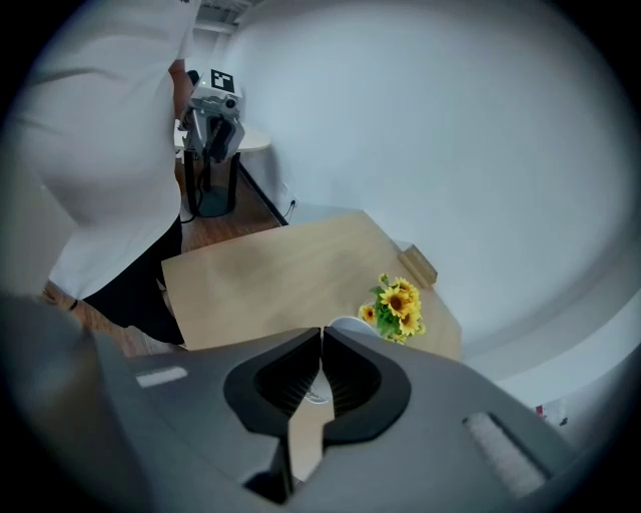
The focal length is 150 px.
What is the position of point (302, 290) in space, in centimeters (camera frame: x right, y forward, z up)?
(-5.5, 42.3, -10.1)

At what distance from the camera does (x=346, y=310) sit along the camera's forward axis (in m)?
0.443

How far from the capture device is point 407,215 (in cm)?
76.4

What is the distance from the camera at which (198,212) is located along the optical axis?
4.066 ft

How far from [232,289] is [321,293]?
244mm

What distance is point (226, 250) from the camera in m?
0.386

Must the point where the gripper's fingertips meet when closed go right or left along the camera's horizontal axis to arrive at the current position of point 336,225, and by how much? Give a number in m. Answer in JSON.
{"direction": "right", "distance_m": 0.071}

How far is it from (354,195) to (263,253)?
75.1 centimetres

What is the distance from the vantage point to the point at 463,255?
609 mm

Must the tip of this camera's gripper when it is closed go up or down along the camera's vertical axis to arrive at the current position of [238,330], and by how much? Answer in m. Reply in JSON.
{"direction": "down", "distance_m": 0.115}

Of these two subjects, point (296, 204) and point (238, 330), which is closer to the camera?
point (238, 330)

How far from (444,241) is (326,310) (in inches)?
28.01

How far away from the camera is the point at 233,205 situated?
1488mm

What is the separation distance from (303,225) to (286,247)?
0.476 ft

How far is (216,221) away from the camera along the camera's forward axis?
130.7 cm

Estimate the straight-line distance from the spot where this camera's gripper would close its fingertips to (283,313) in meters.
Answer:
0.286

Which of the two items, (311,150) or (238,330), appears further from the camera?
(311,150)

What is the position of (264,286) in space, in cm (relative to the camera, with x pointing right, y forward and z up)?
(-15.1, 38.0, -8.3)

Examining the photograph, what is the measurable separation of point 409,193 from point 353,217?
33.6 centimetres

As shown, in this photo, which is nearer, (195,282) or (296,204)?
(195,282)

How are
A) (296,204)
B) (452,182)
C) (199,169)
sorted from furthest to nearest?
(199,169) > (296,204) > (452,182)

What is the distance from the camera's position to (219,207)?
140.0 centimetres

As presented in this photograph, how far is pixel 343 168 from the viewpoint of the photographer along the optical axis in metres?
0.932

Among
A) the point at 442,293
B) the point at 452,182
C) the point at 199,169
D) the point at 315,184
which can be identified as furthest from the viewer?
the point at 199,169

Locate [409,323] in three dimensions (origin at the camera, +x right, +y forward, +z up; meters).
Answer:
(0.228, 0.344, -0.179)

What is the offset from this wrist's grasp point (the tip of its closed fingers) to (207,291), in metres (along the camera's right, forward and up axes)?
(-0.265, 0.198, -0.033)

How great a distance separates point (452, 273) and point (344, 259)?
2.087 ft
